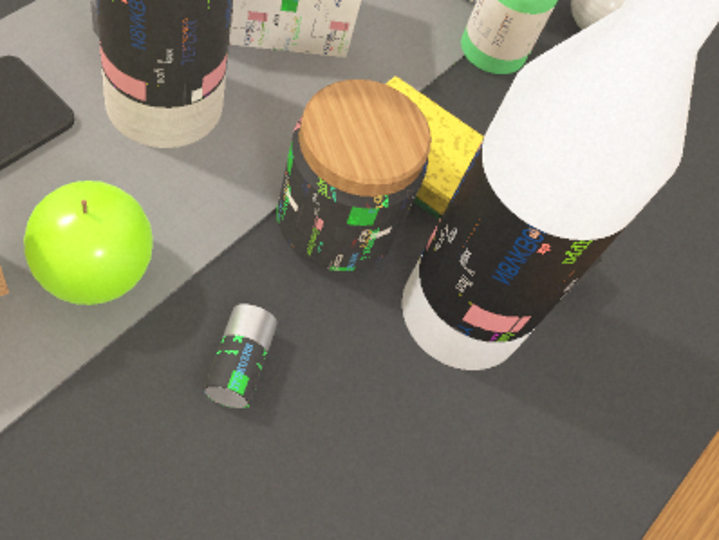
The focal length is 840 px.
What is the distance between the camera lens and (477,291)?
1.392ft

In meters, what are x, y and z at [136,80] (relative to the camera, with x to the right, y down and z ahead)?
(-0.127, -0.108, 0.471)

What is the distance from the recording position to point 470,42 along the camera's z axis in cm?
60.5

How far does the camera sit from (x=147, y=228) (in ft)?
1.460

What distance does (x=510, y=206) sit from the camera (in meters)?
0.368

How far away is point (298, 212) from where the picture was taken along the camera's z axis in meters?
0.469

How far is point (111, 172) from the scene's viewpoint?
0.508 meters

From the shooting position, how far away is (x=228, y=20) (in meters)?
0.466

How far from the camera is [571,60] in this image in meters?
0.324

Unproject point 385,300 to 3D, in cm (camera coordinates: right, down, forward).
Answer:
(1.6, 1.8, 50.8)

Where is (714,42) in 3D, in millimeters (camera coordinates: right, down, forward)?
(285, -183, 681)

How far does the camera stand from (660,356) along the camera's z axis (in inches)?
20.77
